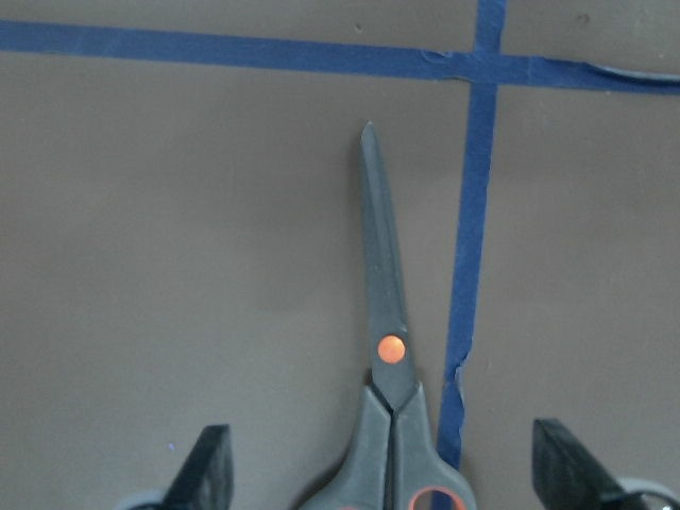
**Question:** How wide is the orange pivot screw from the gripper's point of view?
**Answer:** around 1.0 centimetres

